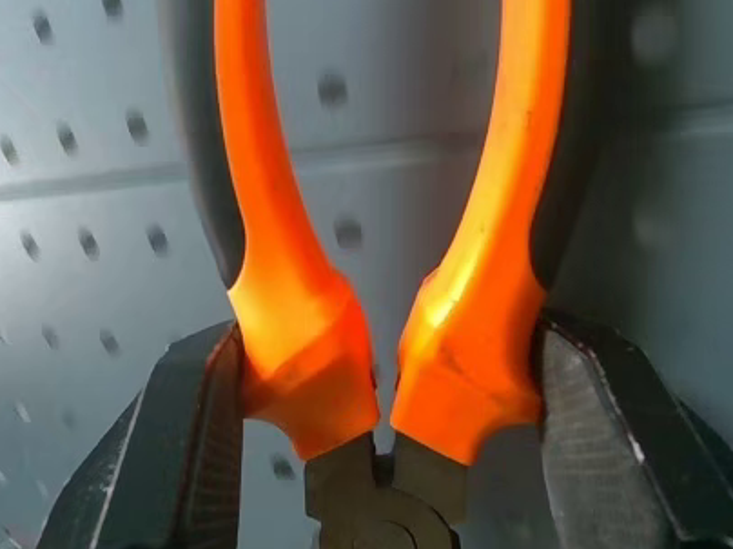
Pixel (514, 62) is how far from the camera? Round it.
8 centimeters

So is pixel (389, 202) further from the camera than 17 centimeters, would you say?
no

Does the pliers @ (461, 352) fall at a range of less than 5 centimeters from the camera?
no

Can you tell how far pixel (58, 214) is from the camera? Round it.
16 centimeters

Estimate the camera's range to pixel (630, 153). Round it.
9 centimeters

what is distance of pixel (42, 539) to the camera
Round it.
6 centimeters

